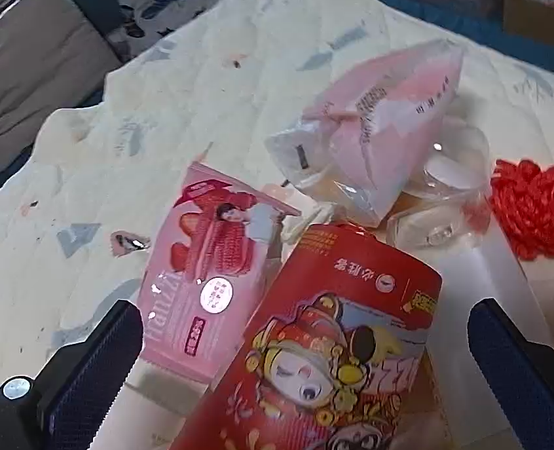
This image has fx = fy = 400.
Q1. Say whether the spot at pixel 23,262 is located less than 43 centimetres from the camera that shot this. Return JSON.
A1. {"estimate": true}

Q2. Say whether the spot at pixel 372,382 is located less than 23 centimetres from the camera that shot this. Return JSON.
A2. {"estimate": true}

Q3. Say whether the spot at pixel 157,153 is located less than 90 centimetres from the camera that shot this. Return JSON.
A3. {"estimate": true}

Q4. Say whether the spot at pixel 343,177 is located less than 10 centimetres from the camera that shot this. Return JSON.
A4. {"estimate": false}

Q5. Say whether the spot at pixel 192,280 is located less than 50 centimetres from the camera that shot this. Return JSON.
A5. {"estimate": true}

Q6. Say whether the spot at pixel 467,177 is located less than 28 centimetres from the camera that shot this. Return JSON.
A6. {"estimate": true}

